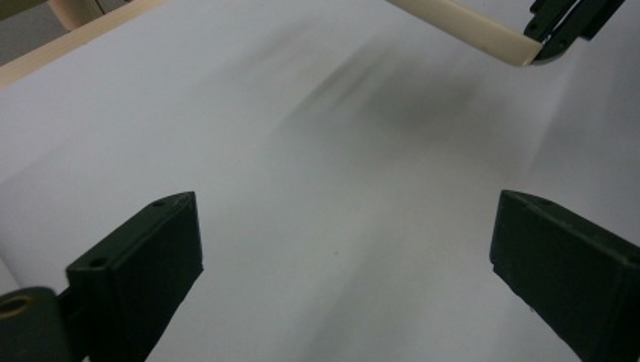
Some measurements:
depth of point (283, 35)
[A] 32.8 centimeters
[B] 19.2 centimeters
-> [A] 32.8 centimeters
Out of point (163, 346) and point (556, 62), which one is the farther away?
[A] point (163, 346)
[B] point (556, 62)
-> [B] point (556, 62)
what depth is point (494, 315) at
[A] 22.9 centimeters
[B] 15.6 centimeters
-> [B] 15.6 centimeters
